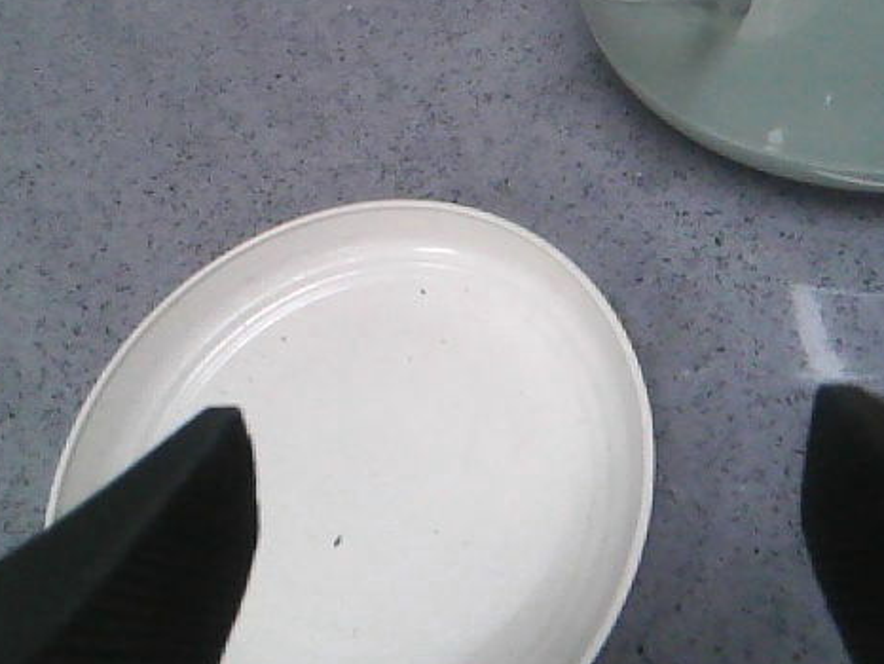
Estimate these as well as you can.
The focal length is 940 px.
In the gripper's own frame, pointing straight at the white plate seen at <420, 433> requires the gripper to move down.
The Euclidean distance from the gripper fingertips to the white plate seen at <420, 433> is 205 mm.
